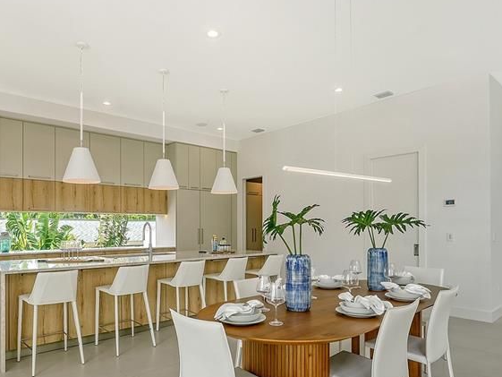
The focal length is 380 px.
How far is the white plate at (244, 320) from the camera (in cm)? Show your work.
Edge pixels: (217, 320), (266, 318)
Physical size: about 26.1 cm
Size in pixels = sqrt((266 - 217)^2 + (320 - 318)^2) = 49 px
Depth = focal length * physical size / size in pixels = 380 * 26.1 / 49 = 202.4 cm
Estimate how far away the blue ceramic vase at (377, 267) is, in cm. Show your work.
Edge pixels: (377, 247), (377, 291)
Physical size: about 34.7 cm
Size in pixels = 291 - 247 = 44 px
Depth = focal length * physical size / size in pixels = 380 * 34.7 / 44 = 299.7 cm
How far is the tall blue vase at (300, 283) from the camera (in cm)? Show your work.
Edge pixels: (298, 254), (298, 312)
Physical size: about 35.5 cm
Size in pixels = 312 - 254 = 58 px
Depth = focal length * physical size / size in pixels = 380 * 35.5 / 58 = 232.6 cm
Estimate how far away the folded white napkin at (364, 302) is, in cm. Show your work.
Edge pixels: (339, 301), (392, 306)
Physical size: about 32.6 cm
Size in pixels = sqrt((392 - 339)^2 + (306 - 301)^2) = 53 px
Depth = focal length * physical size / size in pixels = 380 * 32.6 / 53 = 233.7 cm
